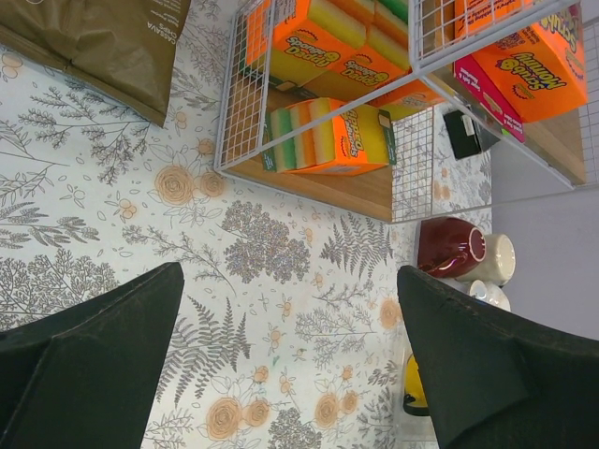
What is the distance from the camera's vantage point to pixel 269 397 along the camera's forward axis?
1.320ft

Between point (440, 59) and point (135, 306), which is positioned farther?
point (440, 59)

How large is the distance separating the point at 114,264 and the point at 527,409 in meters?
0.318

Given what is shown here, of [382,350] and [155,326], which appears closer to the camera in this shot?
[155,326]

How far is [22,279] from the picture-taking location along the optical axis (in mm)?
274

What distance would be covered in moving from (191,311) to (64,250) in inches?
4.88

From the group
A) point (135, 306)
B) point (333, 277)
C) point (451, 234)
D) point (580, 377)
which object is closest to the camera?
point (580, 377)

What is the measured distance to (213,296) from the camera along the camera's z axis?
0.373m

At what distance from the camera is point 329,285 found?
1.569 ft

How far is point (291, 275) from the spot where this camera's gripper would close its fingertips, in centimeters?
29.3

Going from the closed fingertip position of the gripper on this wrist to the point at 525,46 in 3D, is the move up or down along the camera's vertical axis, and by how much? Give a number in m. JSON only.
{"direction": "up", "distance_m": 0.122}

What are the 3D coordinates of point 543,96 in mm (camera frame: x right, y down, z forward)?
(169, -88, 244)

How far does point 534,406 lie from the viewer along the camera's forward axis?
0.066m

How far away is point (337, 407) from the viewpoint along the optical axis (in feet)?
1.528

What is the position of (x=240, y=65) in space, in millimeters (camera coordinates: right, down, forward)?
(-57, -180, 403)

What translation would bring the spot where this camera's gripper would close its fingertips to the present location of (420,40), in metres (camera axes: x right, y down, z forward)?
(0.076, -0.126, 0.061)

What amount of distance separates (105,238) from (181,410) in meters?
0.173

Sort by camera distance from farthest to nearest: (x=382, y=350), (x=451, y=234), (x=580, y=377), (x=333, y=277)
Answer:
(x=451, y=234) > (x=382, y=350) > (x=333, y=277) > (x=580, y=377)

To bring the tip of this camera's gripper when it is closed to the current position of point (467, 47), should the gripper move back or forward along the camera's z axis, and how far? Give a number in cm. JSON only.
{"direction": "forward", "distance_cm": 3.7}

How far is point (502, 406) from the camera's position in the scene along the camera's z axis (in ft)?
0.248

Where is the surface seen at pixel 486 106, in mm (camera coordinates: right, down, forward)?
(125, -79, 235)

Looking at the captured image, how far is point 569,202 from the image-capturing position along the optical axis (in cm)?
74.4

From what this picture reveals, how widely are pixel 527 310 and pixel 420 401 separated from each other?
15.47 inches

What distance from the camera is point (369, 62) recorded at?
0.389 meters

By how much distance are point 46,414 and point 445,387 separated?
9.7cm

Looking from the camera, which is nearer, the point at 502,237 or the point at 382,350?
the point at 382,350

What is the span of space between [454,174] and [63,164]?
2.215ft
